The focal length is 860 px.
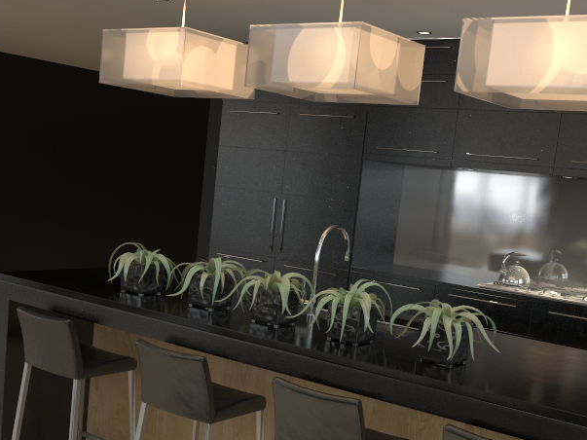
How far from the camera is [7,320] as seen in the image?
163 inches

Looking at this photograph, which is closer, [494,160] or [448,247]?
[494,160]

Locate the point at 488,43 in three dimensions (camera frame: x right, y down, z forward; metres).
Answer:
(0.67, -0.61, 3.10)

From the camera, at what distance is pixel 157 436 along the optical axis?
4353 mm

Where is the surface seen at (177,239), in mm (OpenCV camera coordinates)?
(-1692, 293, 12476)

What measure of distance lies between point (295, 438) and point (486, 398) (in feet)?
2.39

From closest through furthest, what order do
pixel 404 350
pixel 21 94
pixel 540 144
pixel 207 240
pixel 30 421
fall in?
pixel 404 350 → pixel 30 421 → pixel 540 144 → pixel 207 240 → pixel 21 94

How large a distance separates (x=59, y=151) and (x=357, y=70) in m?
7.78

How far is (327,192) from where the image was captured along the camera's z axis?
677cm

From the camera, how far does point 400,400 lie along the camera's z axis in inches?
115

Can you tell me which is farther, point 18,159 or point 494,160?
point 18,159

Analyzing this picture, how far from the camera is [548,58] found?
2980 mm

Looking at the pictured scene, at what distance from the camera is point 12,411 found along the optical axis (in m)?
4.22

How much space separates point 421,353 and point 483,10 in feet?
8.94

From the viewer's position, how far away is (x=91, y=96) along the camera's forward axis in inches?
427

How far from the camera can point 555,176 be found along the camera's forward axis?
245 inches

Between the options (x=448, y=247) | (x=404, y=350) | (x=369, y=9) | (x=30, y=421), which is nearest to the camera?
(x=404, y=350)

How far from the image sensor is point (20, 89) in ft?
32.7

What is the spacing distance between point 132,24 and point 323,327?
161 inches

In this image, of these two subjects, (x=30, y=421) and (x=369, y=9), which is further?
(x=369, y=9)

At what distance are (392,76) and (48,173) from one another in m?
7.57

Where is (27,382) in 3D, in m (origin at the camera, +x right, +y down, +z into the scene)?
(-1.28, 0.78, 4.02)

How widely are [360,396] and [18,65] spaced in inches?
297
